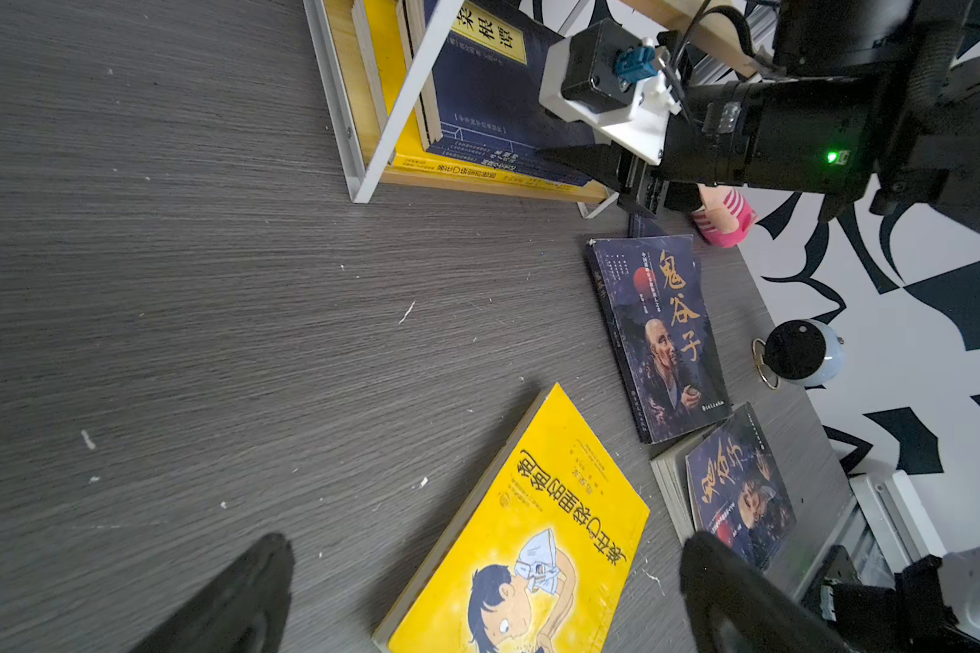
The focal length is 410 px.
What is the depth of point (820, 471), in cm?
60.8
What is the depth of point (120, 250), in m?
0.228
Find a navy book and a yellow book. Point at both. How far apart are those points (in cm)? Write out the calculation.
Navy book: at (742, 507), depth ≈ 44.6 cm
Yellow book: at (374, 11), depth ≈ 32.2 cm
Gap in the image plane ≈ 55.8 cm
Depth gap = 44.6 - 32.2 = 12.4 cm
Straight-line distance = sqrt(gap in the image plane^2 + depth gap^2) = sqrt(55.8^2 + 12.4^2) = 57.2 cm
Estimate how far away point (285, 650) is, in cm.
21.0
